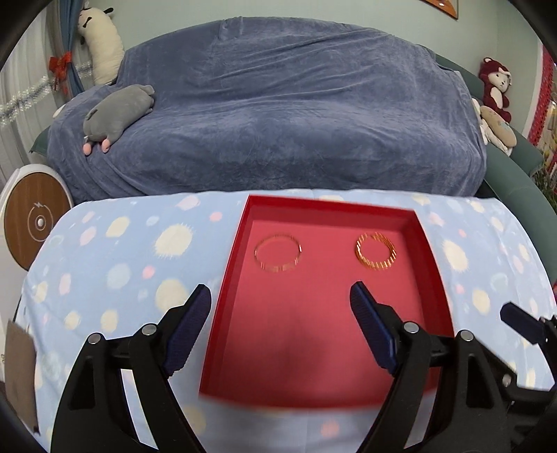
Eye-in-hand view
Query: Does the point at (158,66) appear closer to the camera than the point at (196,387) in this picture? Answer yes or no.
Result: No
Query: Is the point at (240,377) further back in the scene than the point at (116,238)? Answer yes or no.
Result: No
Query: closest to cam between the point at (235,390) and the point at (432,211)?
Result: Looks like the point at (235,390).
